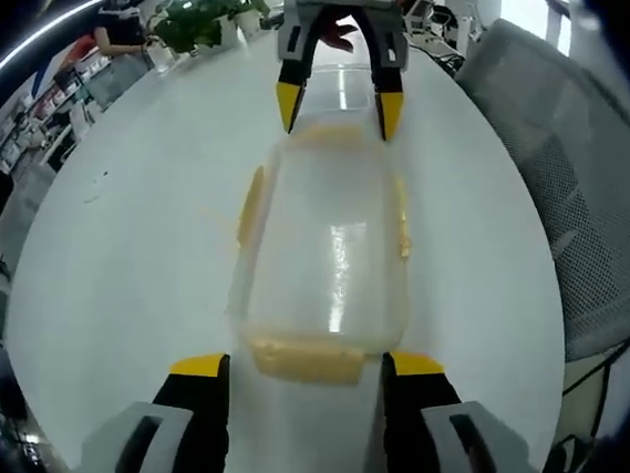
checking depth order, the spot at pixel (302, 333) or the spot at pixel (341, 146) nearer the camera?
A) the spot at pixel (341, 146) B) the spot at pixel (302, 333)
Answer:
B)
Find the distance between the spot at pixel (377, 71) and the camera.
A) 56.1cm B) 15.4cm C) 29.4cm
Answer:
B)
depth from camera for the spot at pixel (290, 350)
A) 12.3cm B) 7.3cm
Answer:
A)
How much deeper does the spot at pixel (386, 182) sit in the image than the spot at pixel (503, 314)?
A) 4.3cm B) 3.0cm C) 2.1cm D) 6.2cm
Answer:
D)
